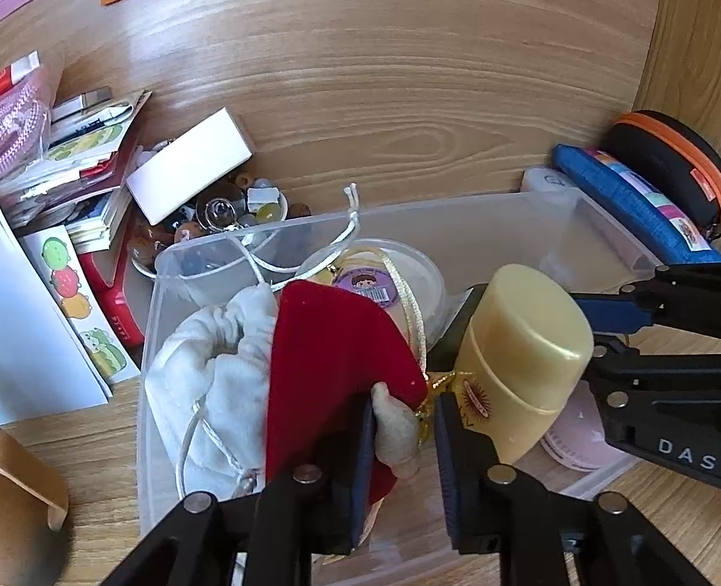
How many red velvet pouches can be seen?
Just one.
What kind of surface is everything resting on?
Everything is resting on a surface with a light wood grain.
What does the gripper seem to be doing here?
Handling small items in a bin
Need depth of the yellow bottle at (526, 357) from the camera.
8.7 cm.
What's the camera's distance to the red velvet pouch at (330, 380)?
9.1 cm.
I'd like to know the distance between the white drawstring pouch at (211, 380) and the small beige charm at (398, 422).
5.6 cm.
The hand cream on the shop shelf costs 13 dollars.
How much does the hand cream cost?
The hand cream costs 13 dollars.
